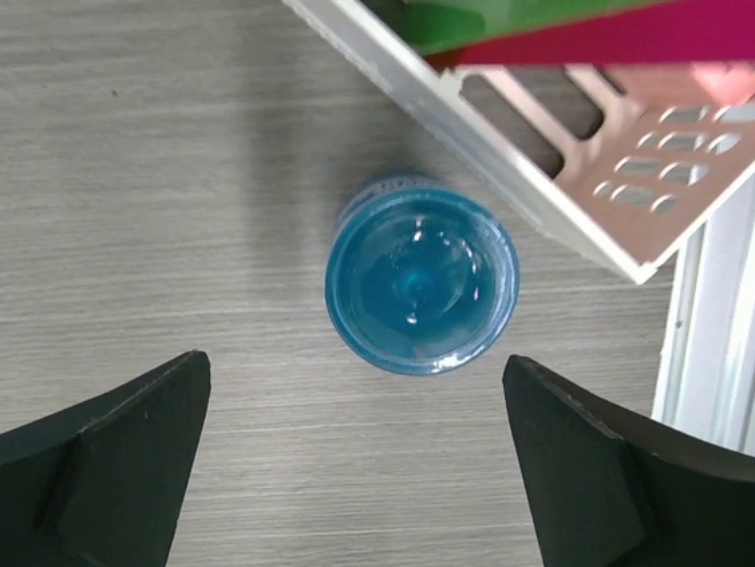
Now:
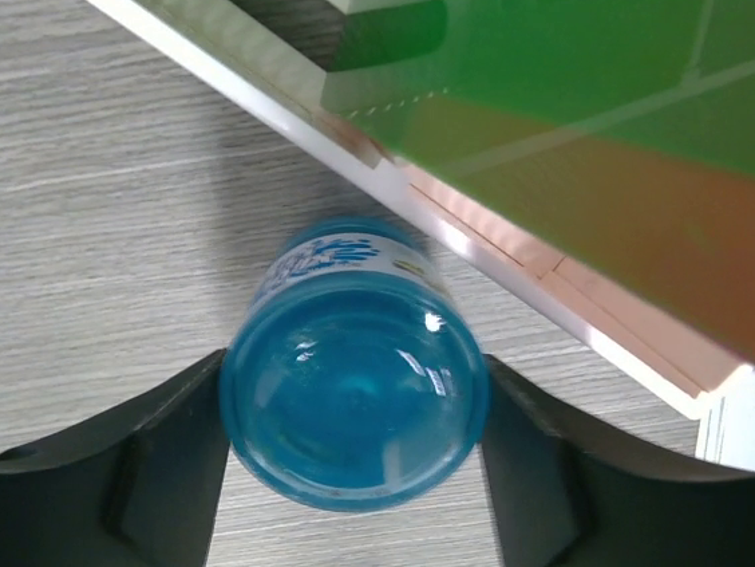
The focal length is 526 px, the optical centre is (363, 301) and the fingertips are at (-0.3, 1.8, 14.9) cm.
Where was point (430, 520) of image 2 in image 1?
[432, 434]
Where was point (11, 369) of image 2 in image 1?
[104, 264]
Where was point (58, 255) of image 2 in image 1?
[159, 171]
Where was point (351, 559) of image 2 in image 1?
[361, 465]
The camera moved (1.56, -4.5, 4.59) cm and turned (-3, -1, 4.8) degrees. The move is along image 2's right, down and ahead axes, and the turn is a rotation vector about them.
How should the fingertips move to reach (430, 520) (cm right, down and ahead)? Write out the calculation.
Same point in image 1: (432, 434)
Lens distortion: small
Without the rotation = (432, 434) rotated by (3, 1, -4.8) degrees = (450, 399)
Disparity in y = 399 − 520 = -121 px
Pixels from centre = 399 − 301 = 98 px
Depth = (focal length × move down − pixels from centre × move ahead) / disparity = (526 × (-4.5) − 98 × 4.59) / (-121) = (-2367 − 449.82) / (-121) = -2816.82 / (-121) = 23.3 cm
Right of the camera = (x − centre x) × depth / focal length = (430 − 363) × 23.3 / 526 = 3.0 cm
Down from the camera = (y − centre y) × depth / focal length = (520 − 301) × 23.3 / 526 = 9.7 cm
Offset = (right, down, depth) − fingertips = (3.0, 9.7, 23.3) − (-0.3, 1.8, 14.9) = (3.3, 7.9, 8.4) cm
Is that point where the fingertips would close? no
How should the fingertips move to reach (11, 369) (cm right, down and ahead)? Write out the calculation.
Same point in image 1: (104, 264)
Lens distortion: small
Without the rotation = (104, 264) rotated by (3, 1, -4.8) degrees = (111, 258)
Disparity in y = 258 − 369 = -111 px
Pixels from centre = 258 − 301 = -43 px
Depth = (focal length × move down − pixels from centre × move ahead) / disparity = (526 × (-4.5) − (-43) × 4.59) / (-111) = (-2367 − (-197.37)) / (-111) = -2169.63 / (-111) = 19.5 cm
Right of the camera ≈ -13.2 cm
Down from the camera ≈ 2.6 cm
Offset = (right, down, depth) − fingertips = (-13.2, 2.6, 19.5) − (-0.3, 1.8, 14.9) = (-12.9, 0.8, 4.6) cm
Is that point where the fingertips would close? no
